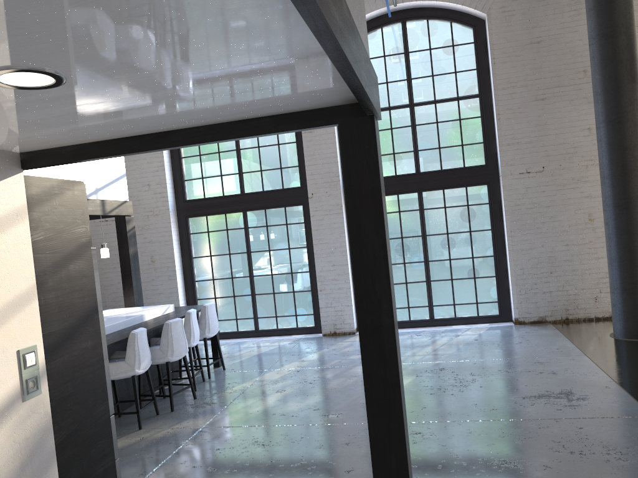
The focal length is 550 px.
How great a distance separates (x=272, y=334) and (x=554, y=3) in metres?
6.80

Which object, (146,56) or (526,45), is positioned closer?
(146,56)

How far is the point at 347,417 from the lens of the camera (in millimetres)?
5055

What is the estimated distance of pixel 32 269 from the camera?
113 inches

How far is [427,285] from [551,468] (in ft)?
17.7

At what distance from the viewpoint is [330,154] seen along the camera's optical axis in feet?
29.3

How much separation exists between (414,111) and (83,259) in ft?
21.9

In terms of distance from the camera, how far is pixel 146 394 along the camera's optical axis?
6459mm

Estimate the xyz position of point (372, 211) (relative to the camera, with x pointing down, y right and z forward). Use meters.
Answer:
(-0.15, 0.23, 2.36)

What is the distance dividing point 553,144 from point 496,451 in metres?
5.62

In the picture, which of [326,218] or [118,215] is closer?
[118,215]

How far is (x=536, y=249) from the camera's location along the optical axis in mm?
8344

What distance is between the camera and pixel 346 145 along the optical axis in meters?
2.37

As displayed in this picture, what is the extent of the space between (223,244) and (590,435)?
6.86 m

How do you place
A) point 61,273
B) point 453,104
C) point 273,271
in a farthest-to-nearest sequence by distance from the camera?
1. point 273,271
2. point 453,104
3. point 61,273

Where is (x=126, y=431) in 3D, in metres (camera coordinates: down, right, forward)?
(1.77, -1.84, 5.30)

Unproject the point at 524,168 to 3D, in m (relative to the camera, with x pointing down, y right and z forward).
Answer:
(-1.19, 3.09, 8.32)

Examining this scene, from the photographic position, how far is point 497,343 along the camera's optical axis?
7344mm

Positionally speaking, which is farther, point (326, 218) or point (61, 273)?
point (326, 218)

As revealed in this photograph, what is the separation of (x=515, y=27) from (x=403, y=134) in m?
2.25

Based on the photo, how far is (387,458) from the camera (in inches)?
94.4

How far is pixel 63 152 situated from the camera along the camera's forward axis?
2.80 meters

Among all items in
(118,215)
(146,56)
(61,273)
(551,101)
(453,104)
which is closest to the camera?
(146,56)
